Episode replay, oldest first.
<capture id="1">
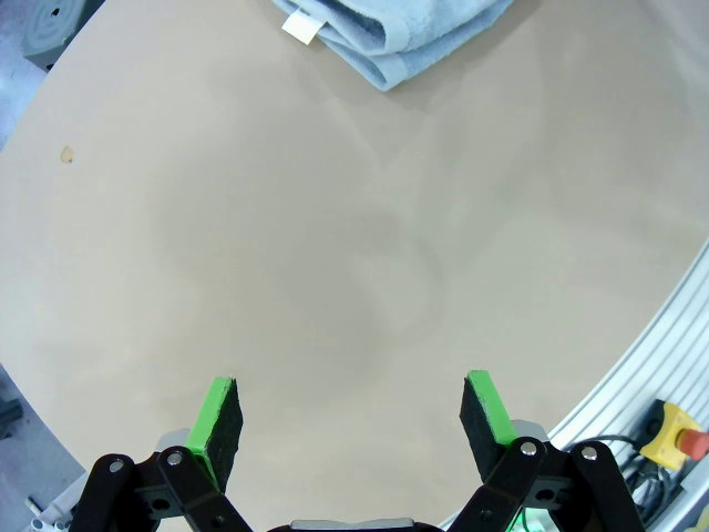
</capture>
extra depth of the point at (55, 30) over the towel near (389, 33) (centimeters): 46.9
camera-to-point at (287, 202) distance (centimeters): 29.8
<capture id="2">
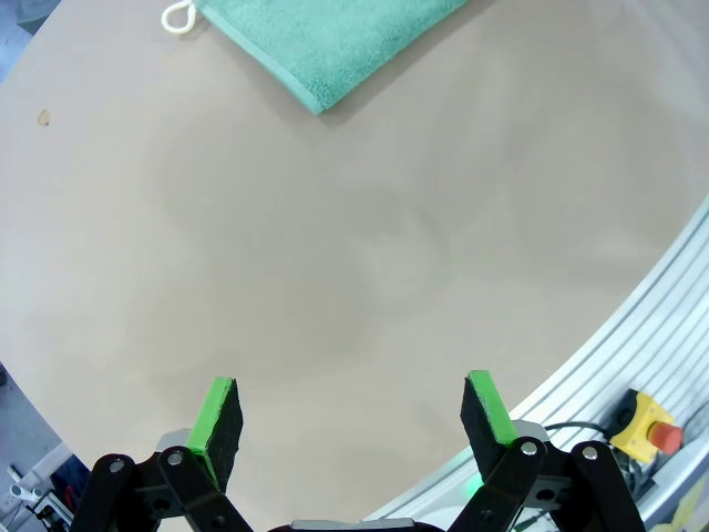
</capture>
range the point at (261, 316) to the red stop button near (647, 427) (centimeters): 49.2
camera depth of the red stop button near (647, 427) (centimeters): 39.6
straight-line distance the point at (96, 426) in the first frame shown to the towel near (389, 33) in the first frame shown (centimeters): 43.8
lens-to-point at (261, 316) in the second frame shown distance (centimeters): 30.8
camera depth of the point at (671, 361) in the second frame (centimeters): 44.3
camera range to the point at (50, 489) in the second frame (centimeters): 124.3
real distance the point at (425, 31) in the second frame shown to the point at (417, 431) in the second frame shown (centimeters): 32.4
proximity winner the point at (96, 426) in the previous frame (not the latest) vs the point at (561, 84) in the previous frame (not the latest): point at (561, 84) in the previous frame (not the latest)
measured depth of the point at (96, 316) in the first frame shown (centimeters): 31.6
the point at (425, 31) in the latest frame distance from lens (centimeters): 26.9
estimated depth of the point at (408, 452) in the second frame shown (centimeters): 32.2
